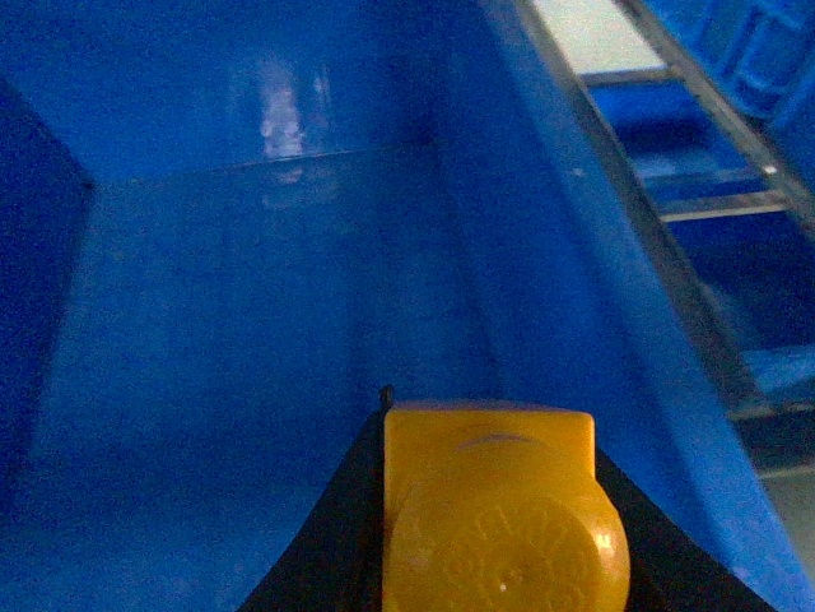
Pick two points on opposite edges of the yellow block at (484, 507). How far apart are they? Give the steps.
Real span ~ 3.0 cm
Opposite edges: (385, 507), (613, 507)
Apparent span = 613 - 385 = 228 px
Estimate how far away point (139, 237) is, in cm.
40.6
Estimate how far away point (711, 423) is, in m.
0.15
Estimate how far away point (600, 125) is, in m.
0.42
